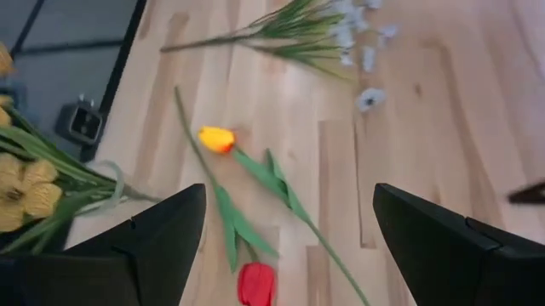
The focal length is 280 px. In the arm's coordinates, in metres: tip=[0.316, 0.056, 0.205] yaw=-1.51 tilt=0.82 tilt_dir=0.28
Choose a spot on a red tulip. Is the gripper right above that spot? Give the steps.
Red tulip: at (256, 283)
Going straight down, the gripper lands at: (324, 249)
Gap right in the image: about -0.054 m
Gap up in the image: about -0.034 m
Image right, in the arm's axes = (cos(yaw), sin(yaw)) = (cos(-1.51), sin(-1.51)) = (0.061, -0.998)
Image up, in the arm's axes = (-sin(yaw), cos(yaw)) = (0.998, 0.061)
Move = gap right * image right + gap up * image up = -0.054 * (0.061, -0.998) + (-0.034) * (0.998, 0.061) = (-0.037, 0.052) m
New position = tip + move = (0.316, 0.056) + (-0.037, 0.052) = (0.279, 0.108) m
Length of the move = sqrt((-0.037)^2 + 0.052^2) = 0.064 m
Lined up (within 0.02 m)? 0.064 >= 0.02, so no
